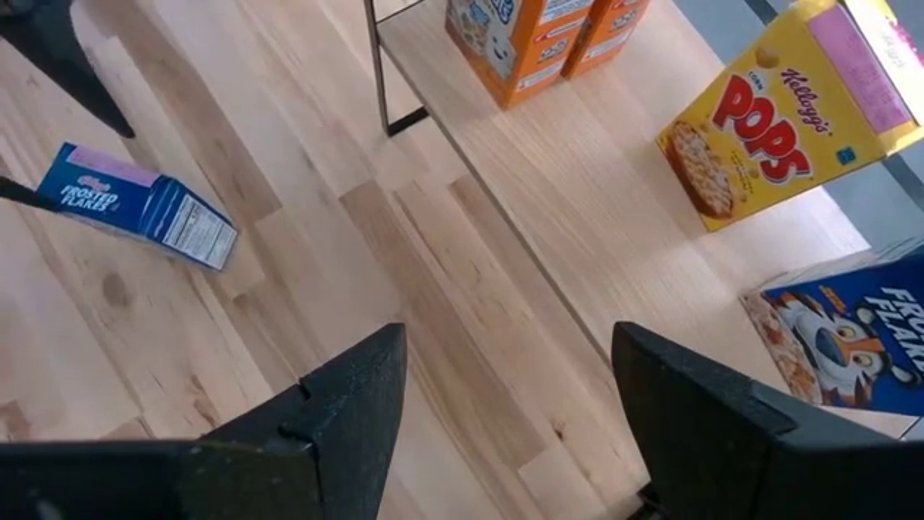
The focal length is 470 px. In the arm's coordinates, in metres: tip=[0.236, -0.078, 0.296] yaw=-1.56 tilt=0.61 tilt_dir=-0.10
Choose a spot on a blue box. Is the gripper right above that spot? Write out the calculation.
Blue box: pixel (126, 200)
Where the gripper would land: (455, 366)
Gap right in the image ≈ -0.211 m
Gap up in the image ≈ 0.095 m
Image right, in the arm's axes = (cos(yaw), sin(yaw)) = (cos(-1.56), sin(-1.56)) = (0.011, -1.000)
Image up, in the arm's axes = (-sin(yaw), cos(yaw)) = (1.000, 0.011)
Move = gap right × image right + gap up × image up = -0.211 × (0.011, -1.000) + 0.095 × (1.000, 0.011) = (0.093, 0.212) m
Target = tip + move = (0.236, -0.078) + (0.093, 0.212) = (0.329, 0.134) m
Length of the move = √(0.093² + 0.212²) = 0.232 m
Lined up (within 0.02 m)? 0.232 ≥ 0.02, so no
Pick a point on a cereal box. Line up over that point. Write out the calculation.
Cereal box: pixel (810, 109)
Where the gripper would land: (455, 366)
Gap right in the image ≈ 0.143 m
Gap up in the image ≈ 0.106 m
Image right, in the arm's axes = (cos(yaw), sin(yaw)) = (cos(-1.56), sin(-1.56)) = (0.011, -1.000)
Image up, in the arm's axes = (-sin(yaw), cos(yaw)) = (1.000, 0.011)
Move = gap right × image right + gap up × image up = 0.143 × (0.011, -1.000) + 0.106 × (1.000, 0.011) = (0.108, -0.142) m
Target = tip + move = (0.236, -0.078) + (0.108, -0.142) = (0.344, -0.220) m
Length of the move = √(0.108² + (-0.142)²) = 0.178 m
Lined up before the move (within 0.02 m)? 0.178 ≥ 0.02, so no
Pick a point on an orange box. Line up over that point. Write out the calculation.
Orange box: pixel (514, 35)
Where the gripper would land: (455, 366)
Gap right in the image ≈ 0.019 m
Gap up in the image ≈ 0.163 m
Image right, in the arm's axes = (cos(yaw), sin(yaw)) = (cos(-1.56), sin(-1.56)) = (0.011, -1.000)
Image up, in the arm's axes = (-sin(yaw), cos(yaw)) = (1.000, 0.011)
Move = gap right × image right + gap up × image up = 0.019 × (0.011, -1.000) + 0.163 × (1.000, 0.011) = (0.163, -0.017) m
Target = tip + move = (0.236, -0.078) + (0.163, -0.017) = (0.399, -0.095) m
Length of the move = √(0.163² + (-0.017)²) = 0.164 m
Lined up before the move (within 0.02 m)? 0.164 ≥ 0.02, so no
